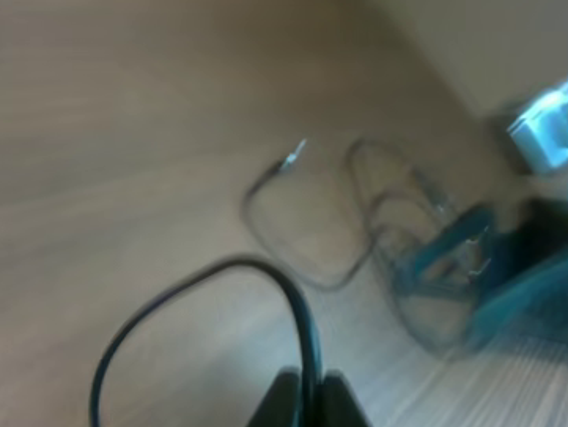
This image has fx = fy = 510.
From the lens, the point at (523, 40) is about 30.8 in away.
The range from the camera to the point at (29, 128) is 14.7 in.
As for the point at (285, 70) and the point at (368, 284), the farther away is the point at (285, 70).
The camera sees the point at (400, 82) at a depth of 30.4 in.
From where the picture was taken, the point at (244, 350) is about 14.3 in away.
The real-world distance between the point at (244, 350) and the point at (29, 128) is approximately 8.6 in.
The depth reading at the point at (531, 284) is 8.2 in.
